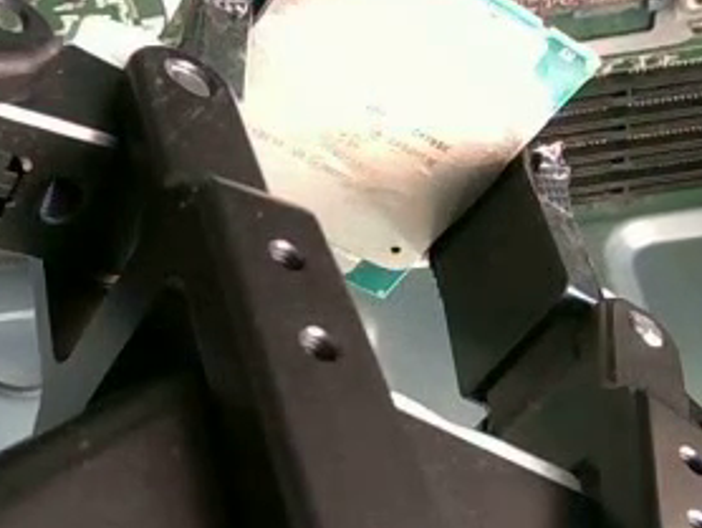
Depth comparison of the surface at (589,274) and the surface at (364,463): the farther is the surface at (589,274).
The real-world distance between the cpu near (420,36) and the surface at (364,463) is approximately 0.086 m.
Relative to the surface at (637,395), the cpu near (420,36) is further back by 0.038 m.
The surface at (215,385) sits 0.081 m from the camera.
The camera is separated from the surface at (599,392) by 0.114 m.
